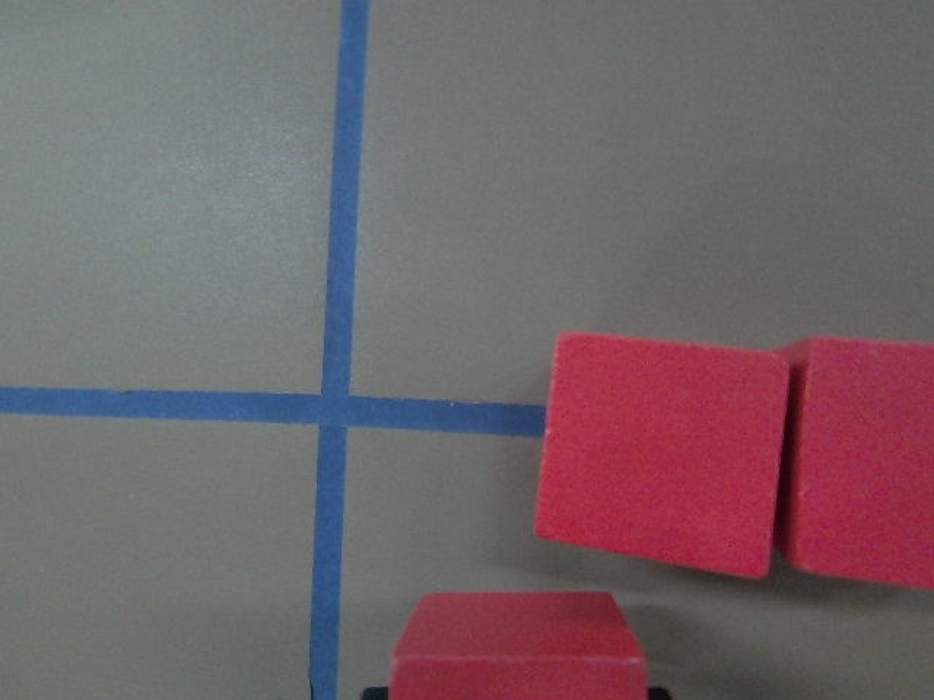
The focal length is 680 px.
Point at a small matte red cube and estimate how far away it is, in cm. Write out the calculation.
Location: (857, 492)
Endpoints: (855, 340), (855, 578)
Apparent size = 578 - 340 = 238 px
True size ≈ 4.9 cm
Distance = focal length × true size / apparent size = 680 × 4.9 / 238 = 14.0 cm
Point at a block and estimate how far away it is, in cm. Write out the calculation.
Location: (663, 452)
Endpoints: (544, 442), (778, 466)
Apparent size = √((778 - 544)² + (466 - 442)²) = 235 px
True size ≈ 5.0 cm
Distance = focal length × true size / apparent size = 680 × 5.0 / 235 = 14.5 cm
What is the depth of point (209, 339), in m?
0.24
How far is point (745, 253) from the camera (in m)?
0.20
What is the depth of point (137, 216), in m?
0.25
